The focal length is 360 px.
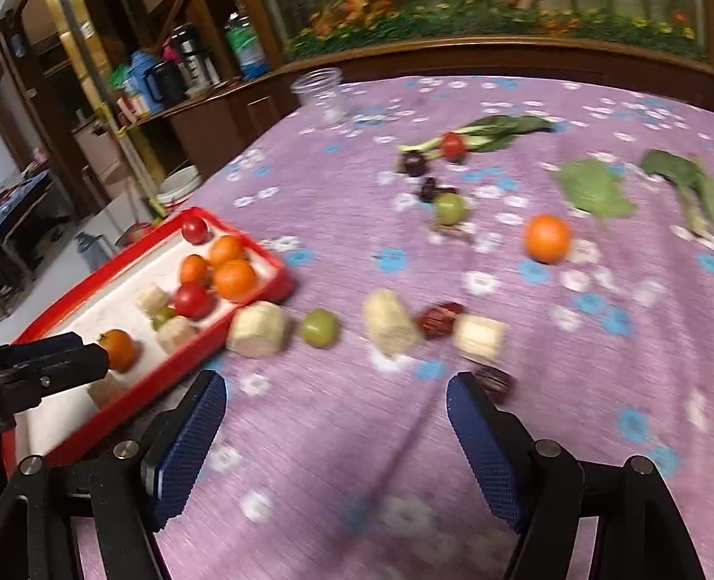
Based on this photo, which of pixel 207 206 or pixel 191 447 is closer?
pixel 191 447

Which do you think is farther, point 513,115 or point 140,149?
point 140,149

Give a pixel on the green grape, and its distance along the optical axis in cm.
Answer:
[319,326], 23.0 cm

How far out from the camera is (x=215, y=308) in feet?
0.932

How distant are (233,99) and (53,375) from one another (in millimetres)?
1517

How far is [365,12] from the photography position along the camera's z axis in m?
1.046

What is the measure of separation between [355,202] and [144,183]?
2.118 metres

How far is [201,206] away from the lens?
1.453 feet

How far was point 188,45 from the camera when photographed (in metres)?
1.377

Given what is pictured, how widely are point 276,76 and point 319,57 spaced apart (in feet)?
0.681

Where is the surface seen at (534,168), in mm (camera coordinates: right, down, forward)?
(183, -121, 322)

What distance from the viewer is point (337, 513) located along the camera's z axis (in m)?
0.159

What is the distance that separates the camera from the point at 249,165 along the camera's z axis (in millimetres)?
487

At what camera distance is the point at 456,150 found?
352mm

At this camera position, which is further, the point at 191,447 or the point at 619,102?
the point at 619,102

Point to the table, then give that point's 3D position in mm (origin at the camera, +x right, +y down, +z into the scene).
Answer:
(580, 405), at (124, 64, 165)

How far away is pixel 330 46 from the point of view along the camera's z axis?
3.918 feet

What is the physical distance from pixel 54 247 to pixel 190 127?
2.654 m

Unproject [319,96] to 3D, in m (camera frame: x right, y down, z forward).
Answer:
(-0.054, -0.295, 0.496)
